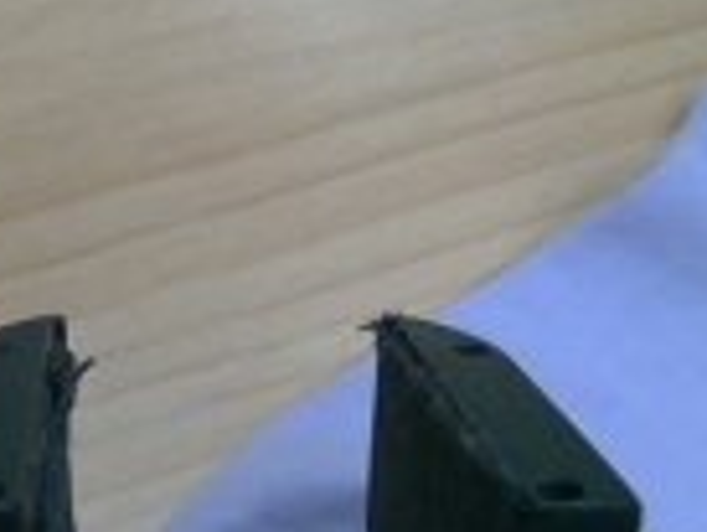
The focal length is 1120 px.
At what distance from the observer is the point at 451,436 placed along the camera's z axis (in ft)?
0.287

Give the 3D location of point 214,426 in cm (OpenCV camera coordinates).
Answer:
(-2.1, 2.4, 16.9)

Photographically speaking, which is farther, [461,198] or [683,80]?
[683,80]

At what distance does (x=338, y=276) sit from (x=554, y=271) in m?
0.035

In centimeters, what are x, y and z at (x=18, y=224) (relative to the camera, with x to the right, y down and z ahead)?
(-5.6, -0.7, 18.2)

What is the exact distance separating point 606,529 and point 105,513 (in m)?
0.098

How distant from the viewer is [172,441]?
0.547ft

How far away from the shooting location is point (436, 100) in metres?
0.215

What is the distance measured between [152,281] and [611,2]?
112 millimetres

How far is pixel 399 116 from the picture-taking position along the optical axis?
0.211 m

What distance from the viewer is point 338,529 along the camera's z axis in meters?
0.156

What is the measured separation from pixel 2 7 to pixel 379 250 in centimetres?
8.5

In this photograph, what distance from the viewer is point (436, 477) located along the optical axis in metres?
0.091

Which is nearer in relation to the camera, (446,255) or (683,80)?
(446,255)

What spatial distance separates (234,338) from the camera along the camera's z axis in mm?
179

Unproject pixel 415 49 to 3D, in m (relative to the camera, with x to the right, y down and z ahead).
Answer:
(0.010, -0.040, 0.221)

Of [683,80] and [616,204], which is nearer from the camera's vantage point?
[616,204]

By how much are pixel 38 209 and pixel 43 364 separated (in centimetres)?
9.8

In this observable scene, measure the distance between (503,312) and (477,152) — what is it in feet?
0.114

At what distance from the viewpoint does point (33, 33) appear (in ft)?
0.672

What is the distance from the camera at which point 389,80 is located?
0.707ft
